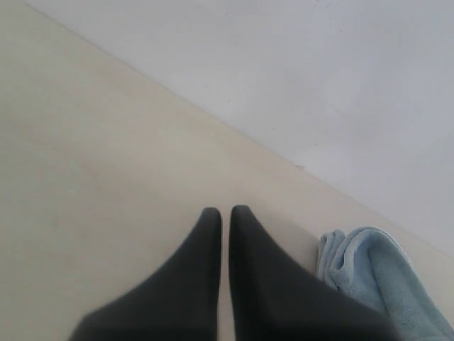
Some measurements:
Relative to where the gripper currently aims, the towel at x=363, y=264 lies 165 mm right and 202 mm down.
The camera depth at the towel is 427 mm.
